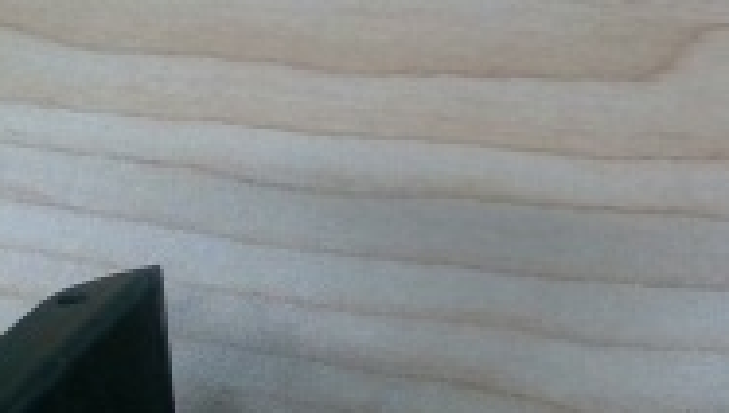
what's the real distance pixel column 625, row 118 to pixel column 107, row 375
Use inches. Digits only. 3.2
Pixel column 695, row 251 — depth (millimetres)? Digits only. 109
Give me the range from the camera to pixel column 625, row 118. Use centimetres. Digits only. 12.2
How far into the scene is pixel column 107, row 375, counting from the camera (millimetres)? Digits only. 76
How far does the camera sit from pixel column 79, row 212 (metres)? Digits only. 0.120
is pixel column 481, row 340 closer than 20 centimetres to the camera Yes
